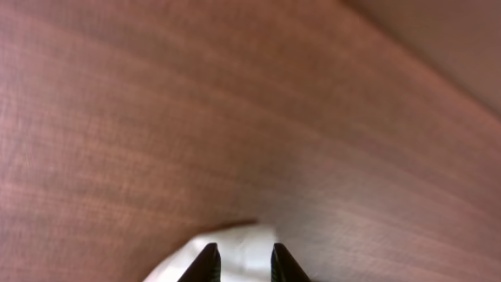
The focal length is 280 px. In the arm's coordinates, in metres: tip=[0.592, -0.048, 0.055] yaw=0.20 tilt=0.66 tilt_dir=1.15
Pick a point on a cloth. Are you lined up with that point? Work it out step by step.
Cloth: at (244, 242)
Spot straight below the gripper: (197, 226)
Error right in the image: about 0.027 m
Error up in the image: about -0.012 m
Image right, in the arm's axes = (cos(yaw), sin(yaw)) = (cos(0.20), sin(0.20)) = (0.980, 0.199)
Image up, in the arm's axes = (-sin(yaw), cos(yaw)) = (-0.199, 0.980)
Move = error right * image right + error up * image up = 0.027 * (0.980, 0.199) + (-0.012) * (-0.199, 0.980) = (0.029, -0.006) m
Target = tip + move = (0.592, -0.048) + (0.029, -0.006) = (0.621, -0.054) m
Length of the move = sqrt(0.029^2 + (-0.006)^2) = 0.030 m
Lined up (within 0.02 m)? 0.030 >= 0.02, so no
